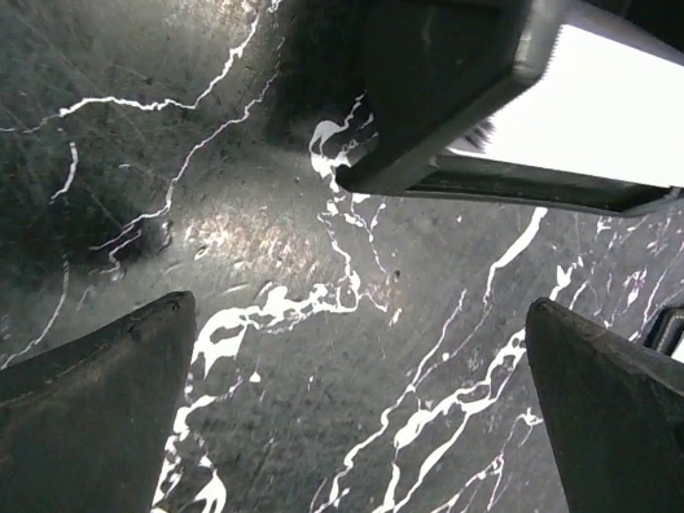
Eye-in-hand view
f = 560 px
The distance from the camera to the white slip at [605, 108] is 5.3 inches.
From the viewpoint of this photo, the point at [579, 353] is 4.4 inches away.
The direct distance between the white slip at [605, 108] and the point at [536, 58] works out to 2.0 inches.
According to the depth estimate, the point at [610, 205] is 6.9 inches from the camera.
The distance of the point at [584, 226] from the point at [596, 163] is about 4.1 inches.
